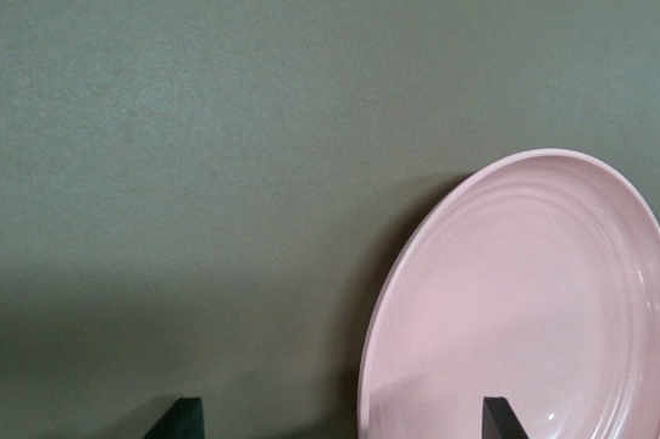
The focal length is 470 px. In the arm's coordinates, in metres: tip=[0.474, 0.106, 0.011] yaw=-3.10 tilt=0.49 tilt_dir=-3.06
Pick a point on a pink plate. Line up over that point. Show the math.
Pink plate: pixel (531, 294)
Spot straight below the gripper: (321, 387)
Error right in the picture ≈ 0.112 m
Error up in the picture ≈ 0.024 m
Picture right, in the arm's axes = (cos(yaw), sin(yaw)) = (cos(-3.10), sin(-3.10)) = (-0.999, -0.042)
Picture up, in the arm's axes = (-sin(yaw), cos(yaw)) = (0.042, -0.999)
Move = error right × picture right + error up × picture up = 0.112 × (-0.999, -0.042) + 0.024 × (0.042, -0.999) = (-0.111, -0.029) m
New position = tip + move = (0.474, 0.106) + (-0.111, -0.029) = (0.363, 0.077) m
Length of the move = √((-0.111)² + (-0.029)²) = 0.115 m
Lined up before moving (within 0.02 m)? 0.115 ≥ 0.02, so no
